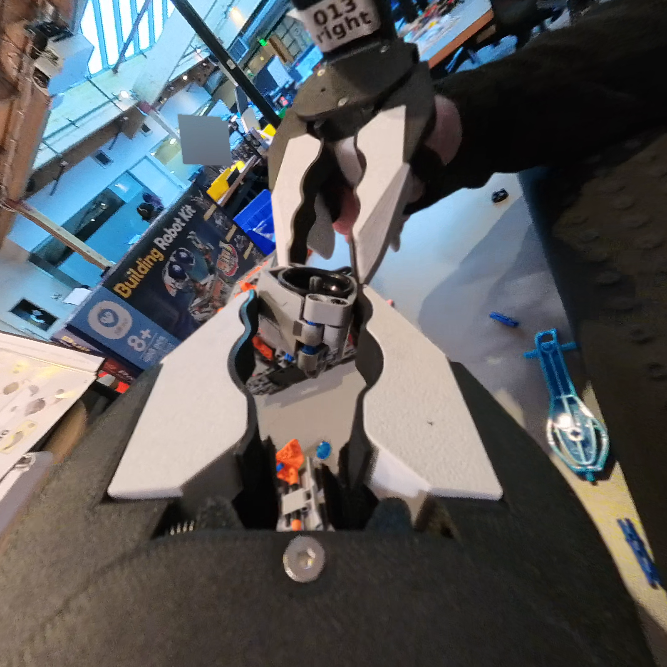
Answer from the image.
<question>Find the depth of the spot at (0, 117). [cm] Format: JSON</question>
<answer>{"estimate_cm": 424.3}</answer>
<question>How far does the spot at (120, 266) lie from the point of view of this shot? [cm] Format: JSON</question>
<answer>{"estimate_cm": 39.2}</answer>
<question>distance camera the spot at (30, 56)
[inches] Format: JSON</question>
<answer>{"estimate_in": 128.8}</answer>
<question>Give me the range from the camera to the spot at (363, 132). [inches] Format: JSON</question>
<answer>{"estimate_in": 7.0}</answer>
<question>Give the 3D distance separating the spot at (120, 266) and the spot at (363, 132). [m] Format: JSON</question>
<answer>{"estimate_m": 0.355}</answer>
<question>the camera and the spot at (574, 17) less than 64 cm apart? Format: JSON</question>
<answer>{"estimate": true}</answer>
